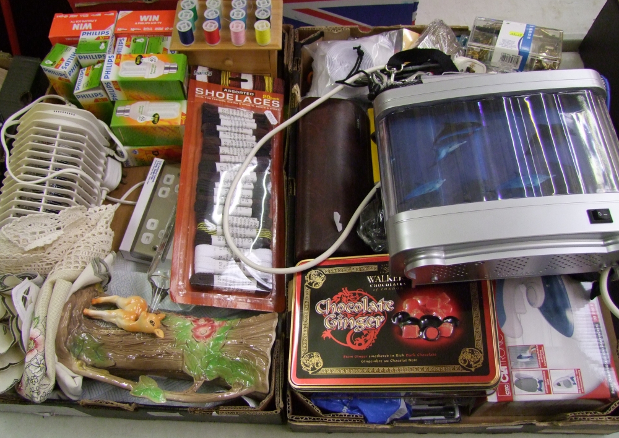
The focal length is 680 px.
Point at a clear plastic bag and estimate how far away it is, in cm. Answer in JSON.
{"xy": [345, 62], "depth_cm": 88.3}
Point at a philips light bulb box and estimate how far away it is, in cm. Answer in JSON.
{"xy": [145, 77], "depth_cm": 83.6}
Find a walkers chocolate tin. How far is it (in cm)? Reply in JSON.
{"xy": [389, 331], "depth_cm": 71.8}
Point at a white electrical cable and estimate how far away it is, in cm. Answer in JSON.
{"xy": [246, 166], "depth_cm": 80.6}
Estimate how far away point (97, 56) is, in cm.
87.5
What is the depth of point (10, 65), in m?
0.944
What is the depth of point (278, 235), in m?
0.832
